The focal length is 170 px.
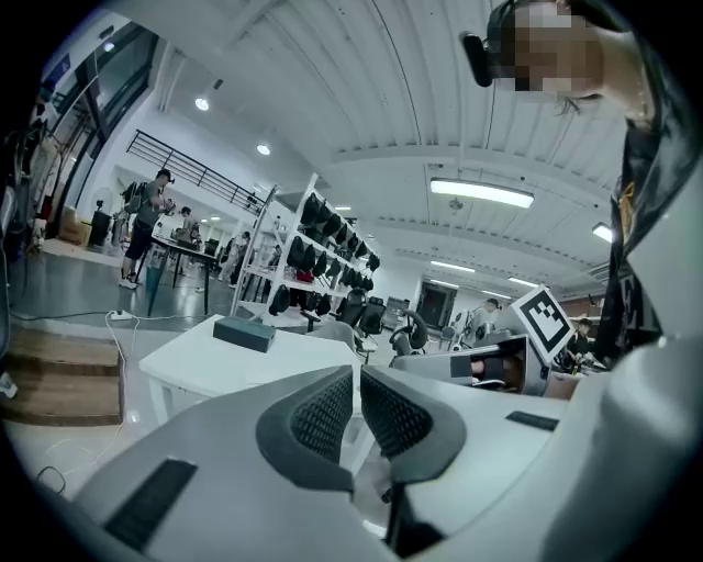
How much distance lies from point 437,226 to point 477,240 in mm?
869

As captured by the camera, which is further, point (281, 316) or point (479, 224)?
point (479, 224)

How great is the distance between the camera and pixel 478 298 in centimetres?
423.3

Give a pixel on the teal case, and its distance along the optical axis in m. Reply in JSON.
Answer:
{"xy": [243, 333], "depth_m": 0.577}

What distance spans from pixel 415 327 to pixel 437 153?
1.904 metres

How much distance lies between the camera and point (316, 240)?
182.4 cm

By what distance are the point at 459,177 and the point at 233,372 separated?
249.5cm

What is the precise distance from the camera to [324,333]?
4.921 ft

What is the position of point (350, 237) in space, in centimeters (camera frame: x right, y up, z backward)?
(-4.1, 59.8, -210.5)

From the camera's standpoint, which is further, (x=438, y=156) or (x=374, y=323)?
(x=374, y=323)

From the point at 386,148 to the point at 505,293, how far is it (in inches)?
197.12

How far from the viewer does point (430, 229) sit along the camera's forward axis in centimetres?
329.5

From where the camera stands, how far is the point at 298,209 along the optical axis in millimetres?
1311

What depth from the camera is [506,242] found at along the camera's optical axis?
254.7 cm

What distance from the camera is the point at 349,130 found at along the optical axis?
1.597 meters

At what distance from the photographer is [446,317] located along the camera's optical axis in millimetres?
4578

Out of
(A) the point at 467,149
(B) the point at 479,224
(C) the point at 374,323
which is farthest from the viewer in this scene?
(C) the point at 374,323

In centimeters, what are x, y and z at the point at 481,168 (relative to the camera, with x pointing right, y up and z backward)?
(153.0, 138.7, -145.9)
